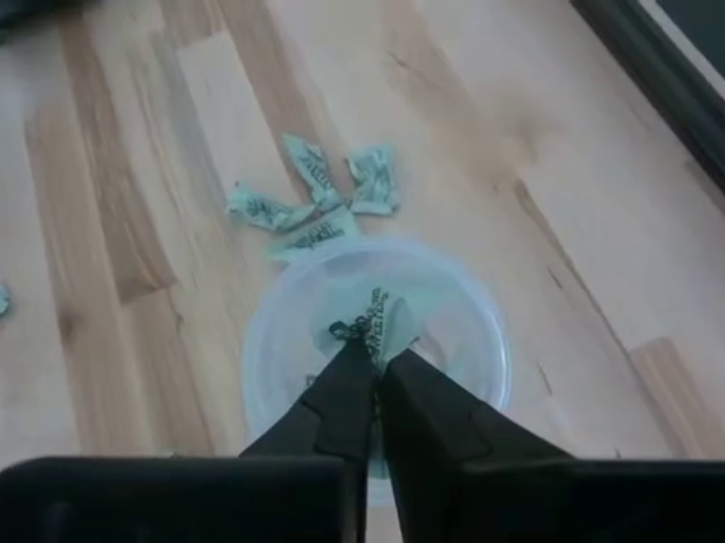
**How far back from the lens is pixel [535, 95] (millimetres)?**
321 millimetres

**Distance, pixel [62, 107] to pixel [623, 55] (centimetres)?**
39.6 centimetres

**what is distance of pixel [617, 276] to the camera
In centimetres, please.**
27.9 centimetres

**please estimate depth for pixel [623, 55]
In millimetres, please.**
321 millimetres

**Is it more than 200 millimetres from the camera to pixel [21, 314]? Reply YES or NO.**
YES

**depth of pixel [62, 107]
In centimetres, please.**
35.7 centimetres

